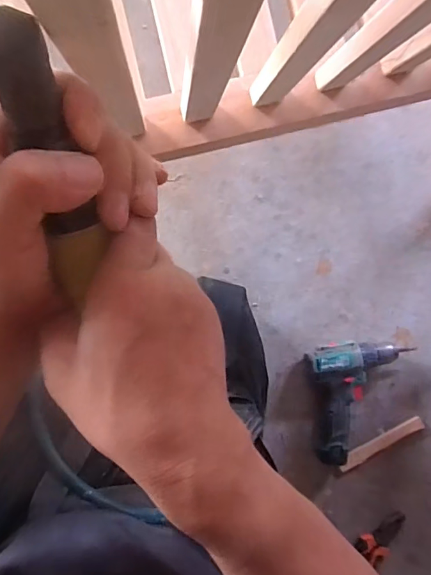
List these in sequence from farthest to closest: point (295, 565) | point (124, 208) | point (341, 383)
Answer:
1. point (341, 383)
2. point (295, 565)
3. point (124, 208)

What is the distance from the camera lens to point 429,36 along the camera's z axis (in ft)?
1.24

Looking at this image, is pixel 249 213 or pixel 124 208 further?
pixel 249 213

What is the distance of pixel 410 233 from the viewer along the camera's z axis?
0.85 m

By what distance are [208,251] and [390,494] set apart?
555mm

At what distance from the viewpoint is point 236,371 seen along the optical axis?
0.55 metres

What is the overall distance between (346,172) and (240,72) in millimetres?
439

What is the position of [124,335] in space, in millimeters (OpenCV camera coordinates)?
(-43, 23, 206)

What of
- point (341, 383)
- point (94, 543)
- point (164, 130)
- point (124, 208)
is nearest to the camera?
point (124, 208)

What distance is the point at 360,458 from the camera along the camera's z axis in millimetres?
808

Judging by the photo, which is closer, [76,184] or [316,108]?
[76,184]

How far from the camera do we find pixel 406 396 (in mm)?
851

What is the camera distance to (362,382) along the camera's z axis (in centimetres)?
79.1

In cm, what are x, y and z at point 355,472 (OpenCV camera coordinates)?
(25.2, 33.6, 80.7)

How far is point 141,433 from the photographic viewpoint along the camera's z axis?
8.18 inches

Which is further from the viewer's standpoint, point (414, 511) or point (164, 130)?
point (414, 511)

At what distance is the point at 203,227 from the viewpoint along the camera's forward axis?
0.81m

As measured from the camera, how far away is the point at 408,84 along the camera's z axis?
47.5 centimetres

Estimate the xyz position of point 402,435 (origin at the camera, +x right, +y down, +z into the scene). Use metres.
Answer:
(0.338, 0.271, 0.820)

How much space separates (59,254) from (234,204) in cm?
62.2

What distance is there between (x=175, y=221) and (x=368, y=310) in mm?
390

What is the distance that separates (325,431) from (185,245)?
1.334ft

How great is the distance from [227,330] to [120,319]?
390 millimetres
